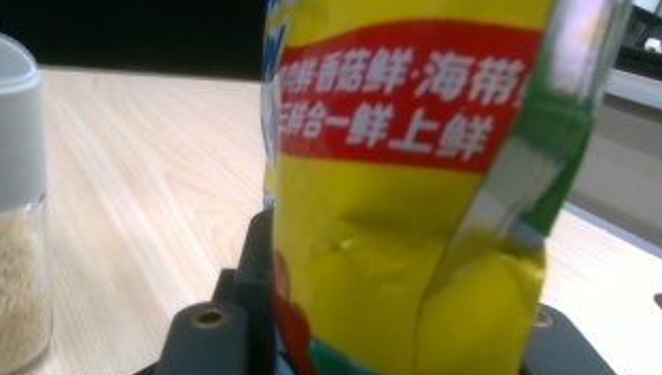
Q: Camera-to-pouch near <404, 223> range, in centimeters?
A: 5.1 cm
Q: distance from pixel <88, 367> to the pouch near <404, 223>, in centimeters?
A: 16.3 cm
Q: Give me the depth of pixel <189, 359>. In centimeters, please.
A: 6.4 cm
Q: Say which is nearer to the lens: pixel <189, 185> or pixel <11, 136>.
A: pixel <11, 136>
